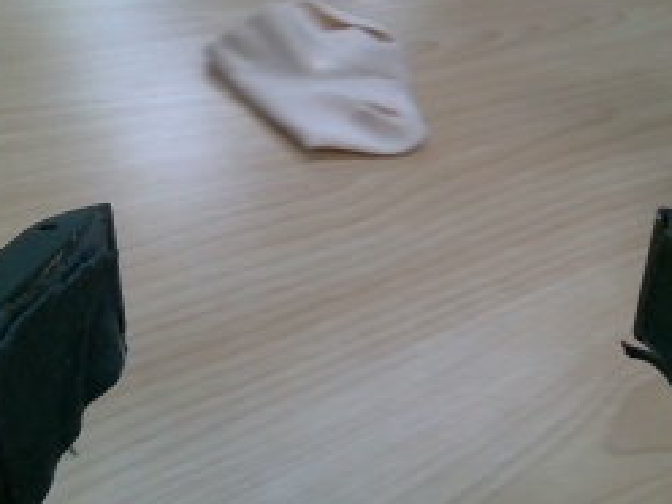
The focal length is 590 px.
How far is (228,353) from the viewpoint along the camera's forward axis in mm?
175

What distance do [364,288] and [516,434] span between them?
6.5 centimetres

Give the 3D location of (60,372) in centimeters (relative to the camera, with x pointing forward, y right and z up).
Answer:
(7.4, -3.5, -1.5)

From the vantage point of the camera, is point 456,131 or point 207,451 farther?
point 456,131

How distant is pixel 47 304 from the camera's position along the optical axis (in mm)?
70

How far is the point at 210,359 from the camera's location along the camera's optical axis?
17.4cm

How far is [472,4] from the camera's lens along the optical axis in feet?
1.265

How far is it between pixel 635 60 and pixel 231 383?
1.067 feet

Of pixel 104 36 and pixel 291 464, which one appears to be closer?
pixel 291 464

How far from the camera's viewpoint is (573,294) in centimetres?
21.3

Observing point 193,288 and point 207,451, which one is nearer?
point 207,451

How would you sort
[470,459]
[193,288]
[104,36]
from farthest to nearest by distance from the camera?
[104,36], [193,288], [470,459]

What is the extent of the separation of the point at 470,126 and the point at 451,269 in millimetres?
98

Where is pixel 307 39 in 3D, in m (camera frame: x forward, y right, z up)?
(0.276, -0.014, 0.101)

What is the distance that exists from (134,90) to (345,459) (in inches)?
7.48

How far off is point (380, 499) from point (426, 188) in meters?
0.129

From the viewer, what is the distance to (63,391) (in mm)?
75

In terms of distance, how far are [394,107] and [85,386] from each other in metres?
0.213

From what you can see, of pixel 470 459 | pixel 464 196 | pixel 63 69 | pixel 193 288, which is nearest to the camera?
pixel 470 459

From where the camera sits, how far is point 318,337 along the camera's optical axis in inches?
7.26

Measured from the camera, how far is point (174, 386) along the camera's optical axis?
0.166 meters

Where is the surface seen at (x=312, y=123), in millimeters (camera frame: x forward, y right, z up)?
(251, -10, 55)

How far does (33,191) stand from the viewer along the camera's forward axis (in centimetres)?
21.0
